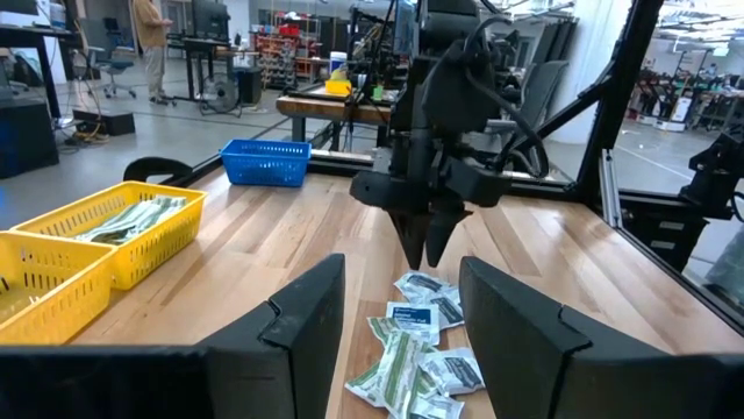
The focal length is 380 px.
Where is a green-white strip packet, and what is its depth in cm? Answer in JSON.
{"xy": [363, 385], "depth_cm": 29.1}
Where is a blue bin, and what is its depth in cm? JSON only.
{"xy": [267, 163], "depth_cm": 65.9}
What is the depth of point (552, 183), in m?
0.774
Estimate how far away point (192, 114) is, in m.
4.106
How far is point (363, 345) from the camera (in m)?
0.335
